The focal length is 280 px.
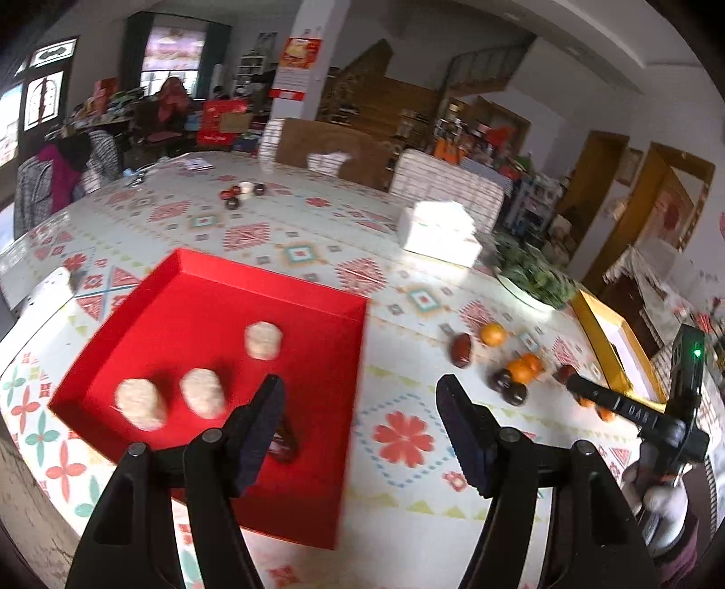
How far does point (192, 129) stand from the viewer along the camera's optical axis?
98.79 inches

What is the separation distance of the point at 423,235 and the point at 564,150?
15.240ft

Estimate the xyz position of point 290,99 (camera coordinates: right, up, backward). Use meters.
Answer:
(-0.659, 1.904, -2.005)

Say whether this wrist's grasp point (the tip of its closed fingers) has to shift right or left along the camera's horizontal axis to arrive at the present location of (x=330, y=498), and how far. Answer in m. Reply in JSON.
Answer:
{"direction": "left", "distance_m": 0.022}

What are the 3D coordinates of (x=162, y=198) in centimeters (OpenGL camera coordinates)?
(-40.1, 21.7, -42.7)

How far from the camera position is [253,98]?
2075mm

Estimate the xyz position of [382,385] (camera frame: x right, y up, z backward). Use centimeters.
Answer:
(2.0, -7.6, -25.8)

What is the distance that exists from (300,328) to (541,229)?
13.590 ft

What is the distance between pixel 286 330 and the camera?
0.273 metres

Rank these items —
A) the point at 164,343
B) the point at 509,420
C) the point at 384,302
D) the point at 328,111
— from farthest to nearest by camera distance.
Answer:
the point at 328,111 > the point at 384,302 > the point at 509,420 > the point at 164,343

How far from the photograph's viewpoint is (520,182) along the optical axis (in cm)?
332.0

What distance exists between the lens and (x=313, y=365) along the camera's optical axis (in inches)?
9.89

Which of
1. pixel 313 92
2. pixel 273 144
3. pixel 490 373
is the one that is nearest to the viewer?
pixel 490 373

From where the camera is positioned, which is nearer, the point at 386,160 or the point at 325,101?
the point at 386,160

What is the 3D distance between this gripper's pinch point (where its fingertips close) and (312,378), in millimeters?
122

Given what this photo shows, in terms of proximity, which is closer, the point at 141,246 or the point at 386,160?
the point at 141,246

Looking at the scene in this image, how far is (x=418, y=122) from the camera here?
3.087 m

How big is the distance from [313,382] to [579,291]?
649 mm

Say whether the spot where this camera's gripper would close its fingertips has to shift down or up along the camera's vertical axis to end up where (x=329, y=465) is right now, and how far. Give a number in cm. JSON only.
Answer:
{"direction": "down", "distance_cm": 8.5}

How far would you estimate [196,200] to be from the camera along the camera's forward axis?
17.59 inches

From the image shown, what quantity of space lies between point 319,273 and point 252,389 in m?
0.192

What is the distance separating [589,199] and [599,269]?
116.0cm

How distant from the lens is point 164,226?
0.358m

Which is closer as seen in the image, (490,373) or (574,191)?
(490,373)

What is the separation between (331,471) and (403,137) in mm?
3664

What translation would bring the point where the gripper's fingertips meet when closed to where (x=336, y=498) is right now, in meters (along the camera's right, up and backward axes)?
(-0.018, -0.103, -0.033)

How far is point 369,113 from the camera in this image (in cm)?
320.0
